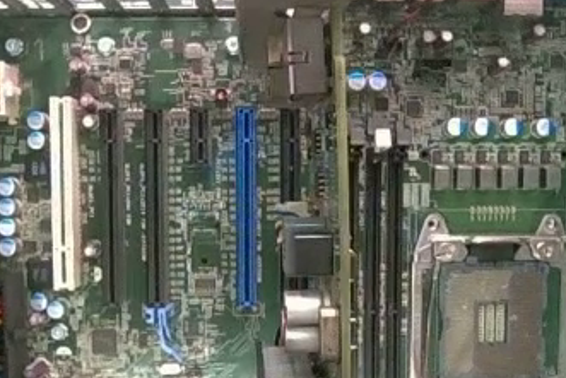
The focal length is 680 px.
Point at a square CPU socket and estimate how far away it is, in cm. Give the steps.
Pixel: (493, 303)
Endpoints: (442, 324), (544, 324)
Apparent size = 544 - 442 = 102 px
Physical size ≈ 4.9 cm
Distance = focal length * physical size / apparent size = 680 * 4.9 / 102 = 32.7 cm
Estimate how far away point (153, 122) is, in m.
0.30
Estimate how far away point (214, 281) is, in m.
0.31
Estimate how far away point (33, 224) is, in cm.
31.0
